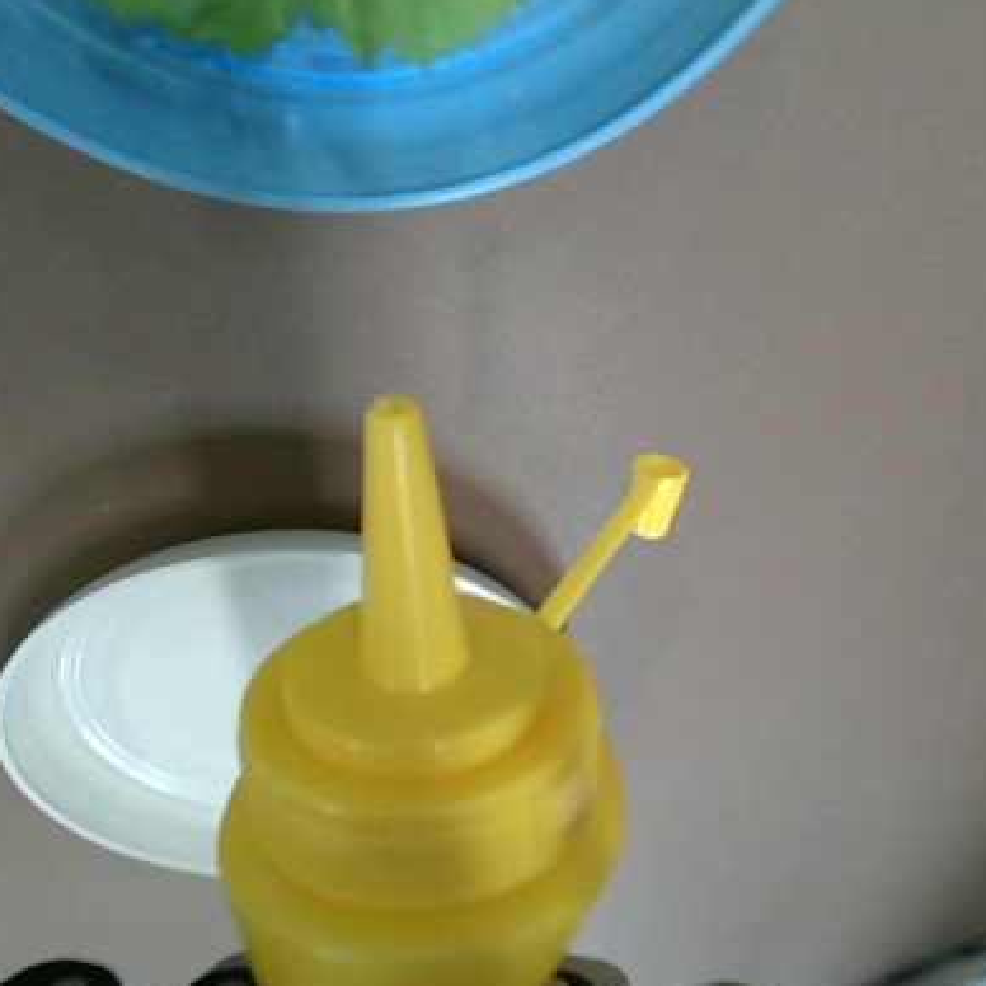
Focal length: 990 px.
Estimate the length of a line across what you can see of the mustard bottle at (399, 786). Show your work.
Real size ≈ 4.0 cm
Opposite edges: (243, 750), (620, 837)
Apparent size = √((620 − 243)² + (837 − 750)²) = 387 px
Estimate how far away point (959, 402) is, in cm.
29.7
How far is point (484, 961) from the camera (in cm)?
9.2
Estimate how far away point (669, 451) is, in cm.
29.7
